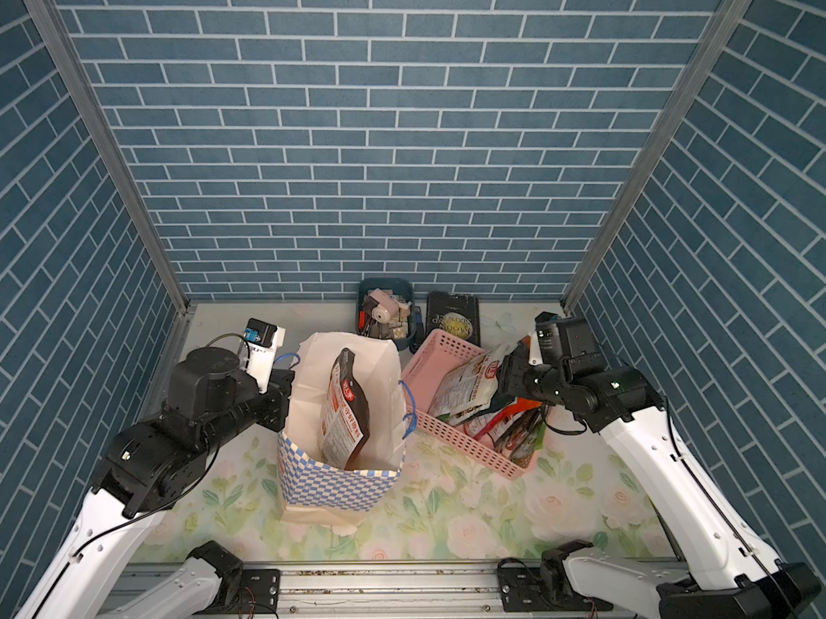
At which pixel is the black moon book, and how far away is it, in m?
(437, 305), 1.222 m
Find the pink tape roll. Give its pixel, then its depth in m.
(387, 310), 1.117 m
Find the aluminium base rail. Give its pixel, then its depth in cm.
(433, 606), 74.3 cm
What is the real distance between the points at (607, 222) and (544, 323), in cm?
66.6
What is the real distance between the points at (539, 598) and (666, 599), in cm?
36.0
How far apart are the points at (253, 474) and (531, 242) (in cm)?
92.4
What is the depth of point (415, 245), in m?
1.127
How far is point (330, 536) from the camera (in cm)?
81.7
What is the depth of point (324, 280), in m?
1.230
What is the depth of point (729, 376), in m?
0.736
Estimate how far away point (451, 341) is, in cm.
106.1
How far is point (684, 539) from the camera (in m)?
0.424
